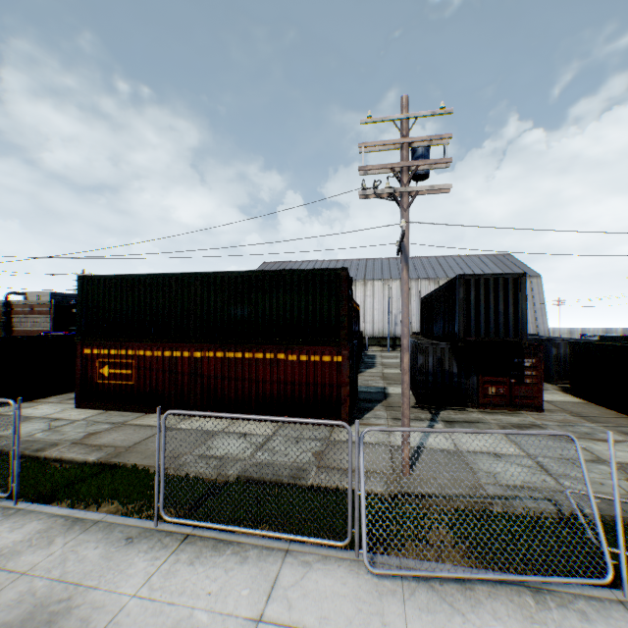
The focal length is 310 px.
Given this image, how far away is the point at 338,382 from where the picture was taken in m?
11.9

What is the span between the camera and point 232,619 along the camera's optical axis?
4062 mm

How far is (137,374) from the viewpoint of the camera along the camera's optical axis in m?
13.6

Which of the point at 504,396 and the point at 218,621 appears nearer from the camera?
the point at 218,621

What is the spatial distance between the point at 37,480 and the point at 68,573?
435 cm

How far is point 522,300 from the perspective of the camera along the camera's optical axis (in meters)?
12.8

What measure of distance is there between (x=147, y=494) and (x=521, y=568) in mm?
7581

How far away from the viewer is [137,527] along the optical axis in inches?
232

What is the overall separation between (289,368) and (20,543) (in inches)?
322

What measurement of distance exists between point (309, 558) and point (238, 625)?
1445 millimetres

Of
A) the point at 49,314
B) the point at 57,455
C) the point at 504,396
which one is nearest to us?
the point at 57,455

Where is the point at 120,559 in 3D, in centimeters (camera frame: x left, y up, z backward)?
(314, -398, -508)

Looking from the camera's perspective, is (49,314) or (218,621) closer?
(218,621)

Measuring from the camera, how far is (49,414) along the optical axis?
13141mm

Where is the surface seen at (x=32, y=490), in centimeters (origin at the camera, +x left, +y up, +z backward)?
(647, -405, -722)

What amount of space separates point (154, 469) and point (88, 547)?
3.13 meters

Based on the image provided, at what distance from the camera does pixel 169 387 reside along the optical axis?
523 inches

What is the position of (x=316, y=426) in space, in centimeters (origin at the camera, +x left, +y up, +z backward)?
(-9, -424, -1184)

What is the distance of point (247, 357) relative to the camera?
1262 centimetres

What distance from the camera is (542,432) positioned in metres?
5.27

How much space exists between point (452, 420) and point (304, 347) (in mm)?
6700

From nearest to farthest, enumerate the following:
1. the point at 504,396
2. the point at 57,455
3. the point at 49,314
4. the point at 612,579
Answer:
the point at 612,579 → the point at 57,455 → the point at 504,396 → the point at 49,314

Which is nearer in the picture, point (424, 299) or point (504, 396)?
point (504, 396)
